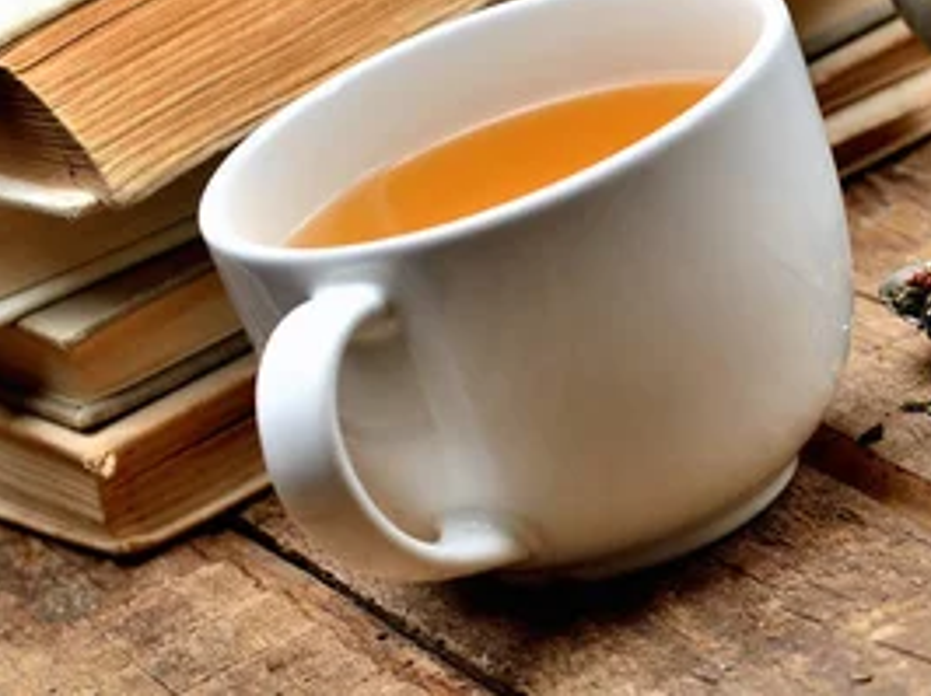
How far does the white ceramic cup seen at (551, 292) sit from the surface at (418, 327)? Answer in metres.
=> 0.024 metres
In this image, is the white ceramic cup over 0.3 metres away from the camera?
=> Yes
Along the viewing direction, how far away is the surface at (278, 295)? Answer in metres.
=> 0.735 metres
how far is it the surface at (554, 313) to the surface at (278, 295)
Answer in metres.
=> 0.049 metres
